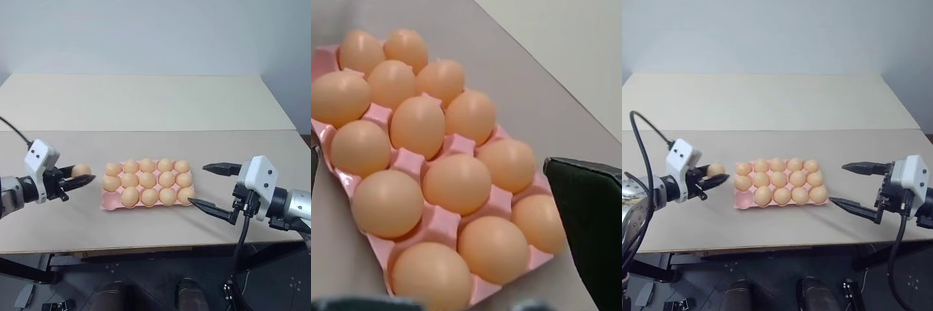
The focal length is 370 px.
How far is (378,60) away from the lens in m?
0.299

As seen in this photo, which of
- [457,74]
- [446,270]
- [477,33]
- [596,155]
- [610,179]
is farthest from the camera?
[477,33]

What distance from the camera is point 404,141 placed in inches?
9.91

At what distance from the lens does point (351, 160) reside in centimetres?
22.1

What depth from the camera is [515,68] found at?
1.408ft

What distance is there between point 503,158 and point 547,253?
0.067 m

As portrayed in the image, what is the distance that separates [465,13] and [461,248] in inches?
13.74

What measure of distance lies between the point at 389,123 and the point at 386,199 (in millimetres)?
76

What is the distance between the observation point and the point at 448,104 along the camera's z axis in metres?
0.301

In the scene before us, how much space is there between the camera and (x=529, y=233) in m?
0.245

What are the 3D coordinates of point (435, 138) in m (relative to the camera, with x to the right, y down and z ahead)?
(-0.022, -0.012, 0.256)

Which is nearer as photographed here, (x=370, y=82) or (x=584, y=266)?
(x=584, y=266)

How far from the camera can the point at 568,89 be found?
43.2cm

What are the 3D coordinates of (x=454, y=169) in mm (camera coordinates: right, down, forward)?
(-8, 9, 237)

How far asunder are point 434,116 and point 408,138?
0.96 inches

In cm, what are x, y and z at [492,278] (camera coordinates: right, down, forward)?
(1.4, 6.9, 21.7)

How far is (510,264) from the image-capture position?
21.8cm

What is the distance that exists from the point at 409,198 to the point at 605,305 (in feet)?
0.467

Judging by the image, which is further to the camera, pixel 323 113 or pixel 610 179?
pixel 323 113

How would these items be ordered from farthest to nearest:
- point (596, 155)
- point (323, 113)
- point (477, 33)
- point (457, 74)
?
point (477, 33) > point (596, 155) > point (457, 74) > point (323, 113)

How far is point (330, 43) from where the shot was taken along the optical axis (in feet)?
1.140

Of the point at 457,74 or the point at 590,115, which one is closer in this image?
the point at 457,74
